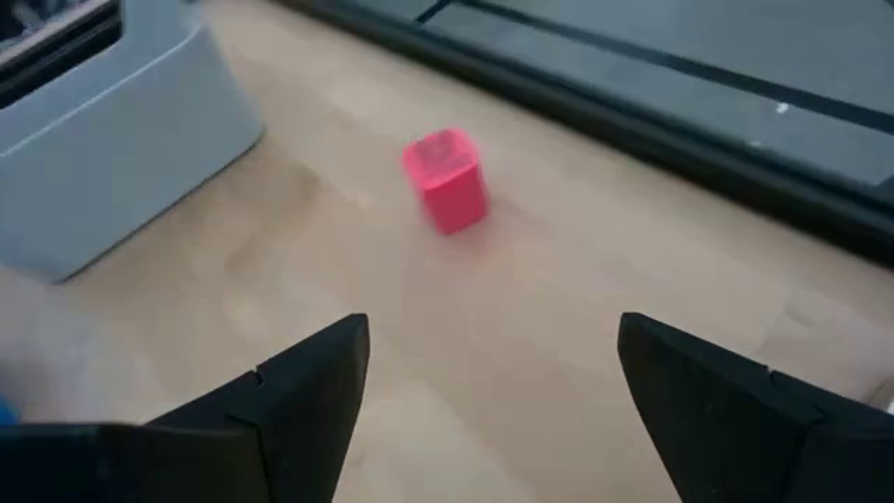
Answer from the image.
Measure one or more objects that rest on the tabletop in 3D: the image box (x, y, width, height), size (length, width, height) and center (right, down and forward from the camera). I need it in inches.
1. pink block: [402, 129, 87, 106], [1.4, 1.4, 1.5], [0.1, -1.3, 9.2] in

